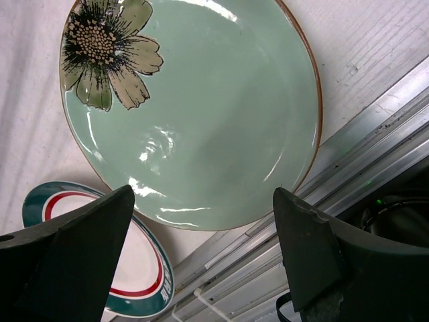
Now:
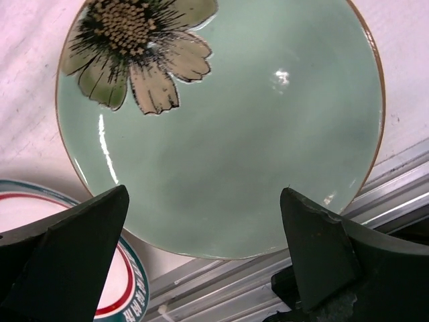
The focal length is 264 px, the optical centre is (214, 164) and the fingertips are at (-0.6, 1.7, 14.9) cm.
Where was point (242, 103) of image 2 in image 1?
[197, 83]
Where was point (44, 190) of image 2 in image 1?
[86, 189]
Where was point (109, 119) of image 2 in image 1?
[106, 119]
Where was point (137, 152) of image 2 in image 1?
[133, 143]
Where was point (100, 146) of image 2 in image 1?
[106, 143]
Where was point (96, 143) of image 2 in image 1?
[103, 142]
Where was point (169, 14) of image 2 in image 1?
[121, 25]
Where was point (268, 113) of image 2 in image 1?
[221, 88]
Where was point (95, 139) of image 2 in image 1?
[101, 138]
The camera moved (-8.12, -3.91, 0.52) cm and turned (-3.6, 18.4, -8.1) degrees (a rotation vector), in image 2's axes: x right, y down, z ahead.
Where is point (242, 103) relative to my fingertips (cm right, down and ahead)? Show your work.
Same point in image 1: (197, 83)
Lens distortion: small
With the camera's turn undone = (197, 83) rotated by (3.6, -18.4, 8.1) degrees = (120, 50)
Shift in x = 120 - 242 = -122 px
Pixels from centre = 120 - 214 = -94 px
Depth = (focal length * move right - pixels from centre * move ahead) / shift = (264 * (-8.12) - (-94) * 0.52) / (-122) = (-2143.68 - (-48.88)) / (-122) = -2094.8 / (-122) = 17.2 cm
Right of the camera = (x - centre x) * depth / focal length = (242 - 214) * 17.2 / 264 = 1.8 cm
Down from the camera = (y - centre y) * depth / focal length = (103 - 164) * 17.2 / 264 = -4.0 cm
From the fingertips = (right, down, depth) - fingertips = (1.8, -4.0, 17.2) - (-0.6, 1.7, 14.9) = (2.4, -5.7, 2.3) cm
Is that point where the fingertips would close? no
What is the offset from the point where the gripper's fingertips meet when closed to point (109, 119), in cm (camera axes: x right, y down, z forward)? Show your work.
Same point in image 1: (106, 119)
Lens distortion: small
With the camera's turn undone = (106, 119) rotated by (3.6, -18.4, 8.1) degrees = (-4, 65)
Shift in x = -4 - 109 = -113 px
Pixels from centre = -4 - 214 = -218 px
Depth = (focal length * move right - pixels from centre * move ahead) / shift = (264 * (-8.12) - (-218) * 0.52) / (-113) = (-2143.68 - (-113.36)) / (-113) = -2030.32 / (-113) = 18.0 cm
Right of the camera = (x - centre x) * depth / focal length = (109 - 214) * 18.0 / 264 = -7.2 cm
Down from the camera = (y - centre y) * depth / focal length = (119 - 164) * 18.0 / 264 = -3.1 cm
From the fingertips = (right, down, depth) - fingertips = (-7.2, -3.1, 18.0) - (-0.6, 1.7, 14.9) = (-6.6, -4.8, 3.1) cm
Is that point where the fingertips would close? no
